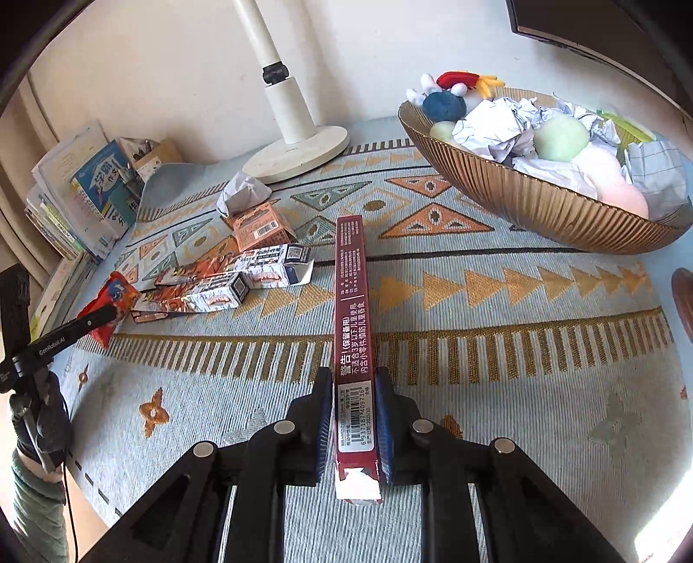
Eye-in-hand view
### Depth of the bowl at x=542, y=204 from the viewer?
The depth is 96 mm.

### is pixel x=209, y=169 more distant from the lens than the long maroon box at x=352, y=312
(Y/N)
Y

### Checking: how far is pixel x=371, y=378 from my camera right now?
Around 109 mm.

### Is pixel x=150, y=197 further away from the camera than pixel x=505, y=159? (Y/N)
Y

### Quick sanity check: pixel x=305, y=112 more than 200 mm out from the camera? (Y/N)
Y

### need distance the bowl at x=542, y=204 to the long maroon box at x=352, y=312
My estimate is 111 mm.

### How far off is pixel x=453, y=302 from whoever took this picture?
Around 146 mm.

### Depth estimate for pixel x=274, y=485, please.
53 mm from the camera.

